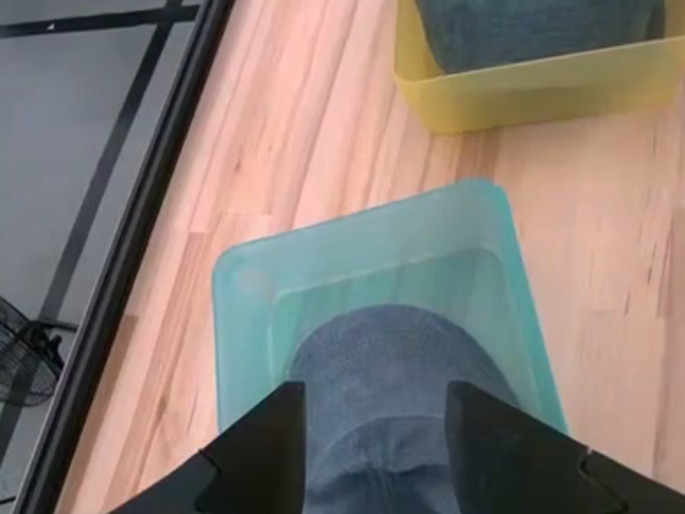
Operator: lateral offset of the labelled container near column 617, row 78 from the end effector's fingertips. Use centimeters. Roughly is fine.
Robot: 17 cm right.
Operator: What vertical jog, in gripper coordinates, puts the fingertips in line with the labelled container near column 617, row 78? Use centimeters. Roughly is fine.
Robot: 7 cm up.
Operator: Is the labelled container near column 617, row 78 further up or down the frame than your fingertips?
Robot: Up.
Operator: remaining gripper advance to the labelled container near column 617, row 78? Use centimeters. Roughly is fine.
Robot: 29 cm.
